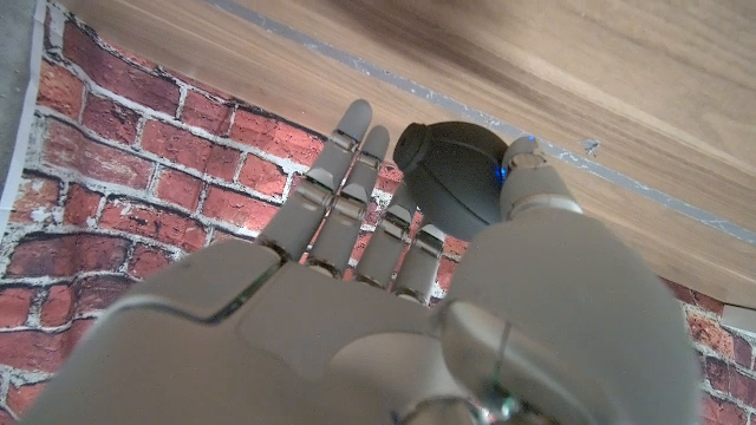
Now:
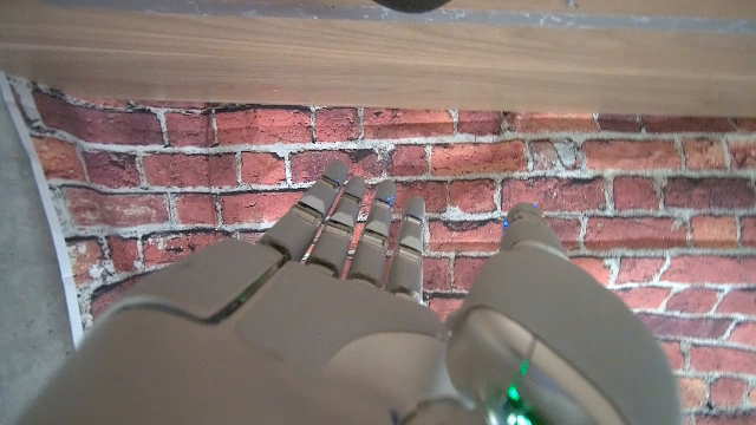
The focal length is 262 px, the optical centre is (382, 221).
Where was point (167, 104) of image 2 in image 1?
[194, 83]
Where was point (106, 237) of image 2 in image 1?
[70, 183]
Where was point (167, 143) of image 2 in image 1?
[178, 116]
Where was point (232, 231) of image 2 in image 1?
[206, 225]
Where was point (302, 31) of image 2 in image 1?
[352, 78]
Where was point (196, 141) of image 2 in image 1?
[208, 125]
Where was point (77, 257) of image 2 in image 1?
[26, 193]
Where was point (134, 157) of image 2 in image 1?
[138, 116]
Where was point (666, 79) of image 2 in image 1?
[648, 240]
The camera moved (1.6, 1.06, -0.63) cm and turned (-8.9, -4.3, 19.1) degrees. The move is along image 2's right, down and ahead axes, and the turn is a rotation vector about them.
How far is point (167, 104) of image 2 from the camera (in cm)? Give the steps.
Match in image 1: (194, 83)
Lens distortion: small, but non-square pixels can throw off triangulation
Estimated depth ≈ 47.9 cm
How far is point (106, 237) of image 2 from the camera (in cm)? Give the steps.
Match in image 1: (70, 183)
Lens distortion: small
Without the rotation = (70, 183) rotated by (8.9, 4.3, -19.1) degrees = (110, 241)
Shift in x = 110 - 106 = 4 px, too small to triangulate
Estimated depth ≈ 42.2 cm
